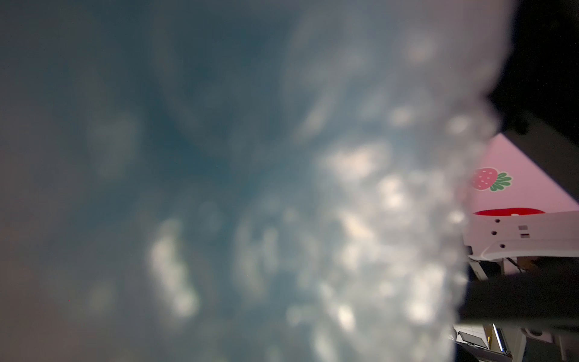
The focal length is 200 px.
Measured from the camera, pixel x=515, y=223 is 0.32 meters away.
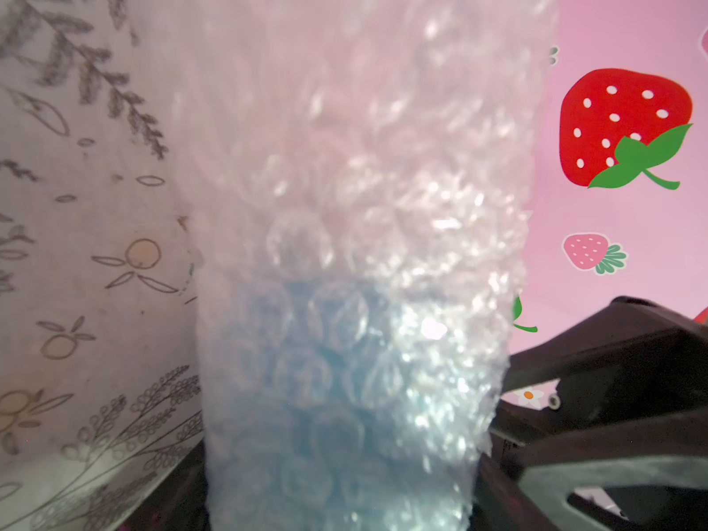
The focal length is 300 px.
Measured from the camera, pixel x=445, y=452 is 0.06 meters away.
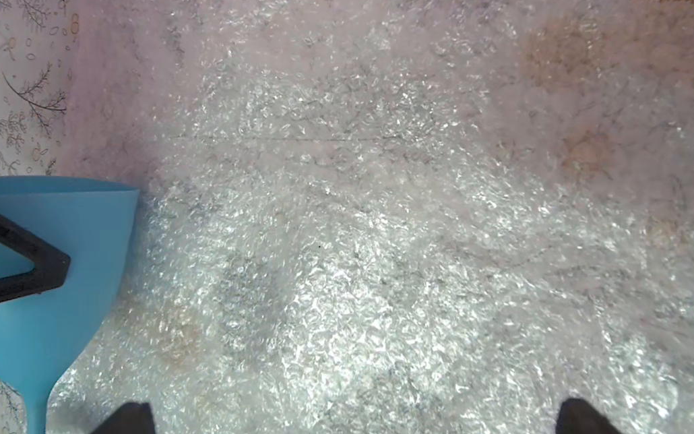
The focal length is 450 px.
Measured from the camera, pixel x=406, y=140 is 0.21 meters away.
